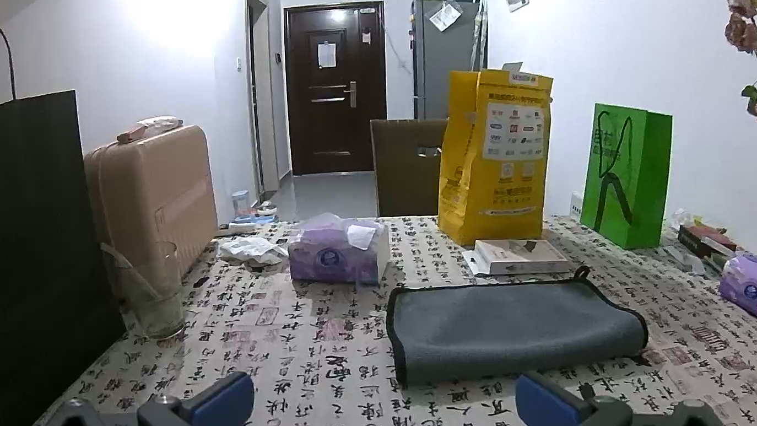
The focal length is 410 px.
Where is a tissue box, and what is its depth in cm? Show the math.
Pixel: (334, 248)
Edges: (335, 282), (341, 218)
Apparent size = sqrt((341 - 335)^2 + (282 - 218)^2) = 64 px
Actual size: about 9.2 cm
Depth = focal length * actual size / apparent size = 410 * 9.2 / 64 = 58.9 cm
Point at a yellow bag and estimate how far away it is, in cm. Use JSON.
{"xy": [493, 161], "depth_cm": 64.1}
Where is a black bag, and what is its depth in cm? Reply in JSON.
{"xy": [34, 311], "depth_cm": 31.5}
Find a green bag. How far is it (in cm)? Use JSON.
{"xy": [628, 174], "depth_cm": 66.6}
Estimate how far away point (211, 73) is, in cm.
243.6
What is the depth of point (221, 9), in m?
2.41
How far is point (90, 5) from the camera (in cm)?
202.7
